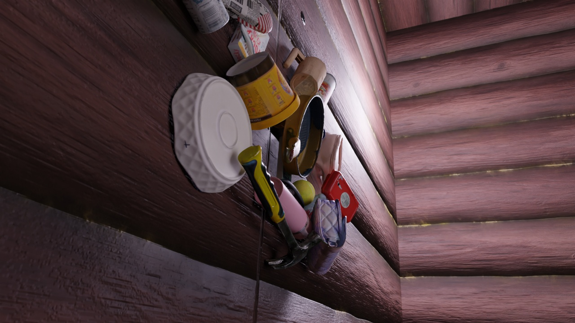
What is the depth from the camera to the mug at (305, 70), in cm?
112.6
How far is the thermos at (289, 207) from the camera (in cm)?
89.7
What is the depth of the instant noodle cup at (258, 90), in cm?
79.7
